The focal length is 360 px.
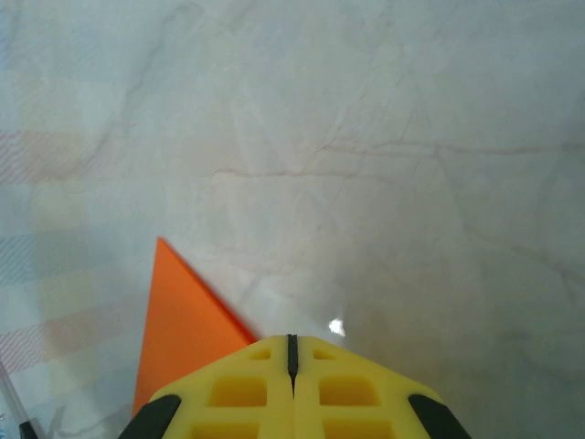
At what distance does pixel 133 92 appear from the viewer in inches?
6.11

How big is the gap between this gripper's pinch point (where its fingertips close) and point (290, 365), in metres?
0.02

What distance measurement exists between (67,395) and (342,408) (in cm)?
34.9

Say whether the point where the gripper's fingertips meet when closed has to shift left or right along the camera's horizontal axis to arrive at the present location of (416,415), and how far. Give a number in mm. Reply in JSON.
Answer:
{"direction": "right", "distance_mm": 19}

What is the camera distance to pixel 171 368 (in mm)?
167

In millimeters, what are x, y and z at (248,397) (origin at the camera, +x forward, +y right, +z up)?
(72, -8, -35)

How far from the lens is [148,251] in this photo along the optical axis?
16.7 cm

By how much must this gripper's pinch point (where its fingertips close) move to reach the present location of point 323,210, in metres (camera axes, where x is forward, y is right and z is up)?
(0.003, 0.008, 0.038)

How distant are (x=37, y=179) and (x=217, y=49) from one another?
9.51 inches

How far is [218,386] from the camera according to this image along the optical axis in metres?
0.07

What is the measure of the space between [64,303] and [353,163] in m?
0.28

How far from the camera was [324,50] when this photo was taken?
0.09 meters

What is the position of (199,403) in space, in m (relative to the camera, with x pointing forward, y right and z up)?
(0.061, -0.015, -0.031)

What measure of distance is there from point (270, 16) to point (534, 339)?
99 millimetres

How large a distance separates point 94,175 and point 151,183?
0.213ft

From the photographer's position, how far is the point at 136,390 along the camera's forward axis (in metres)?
0.20

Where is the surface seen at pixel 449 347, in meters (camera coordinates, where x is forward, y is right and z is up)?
(0.078, 0.035, -0.028)

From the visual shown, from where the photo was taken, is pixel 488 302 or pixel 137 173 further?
pixel 137 173

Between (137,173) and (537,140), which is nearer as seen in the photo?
(537,140)

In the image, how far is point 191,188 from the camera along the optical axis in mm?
136

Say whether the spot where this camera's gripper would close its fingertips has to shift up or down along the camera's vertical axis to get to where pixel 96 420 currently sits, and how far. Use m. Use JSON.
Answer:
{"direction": "down", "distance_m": 0.115}

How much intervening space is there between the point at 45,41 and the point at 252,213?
20.7 centimetres

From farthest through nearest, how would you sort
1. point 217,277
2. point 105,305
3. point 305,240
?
point 105,305, point 217,277, point 305,240

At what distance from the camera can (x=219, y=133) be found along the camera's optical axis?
0.12 m

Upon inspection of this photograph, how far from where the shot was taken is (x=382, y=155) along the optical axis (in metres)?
0.08

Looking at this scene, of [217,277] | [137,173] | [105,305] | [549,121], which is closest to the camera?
[549,121]
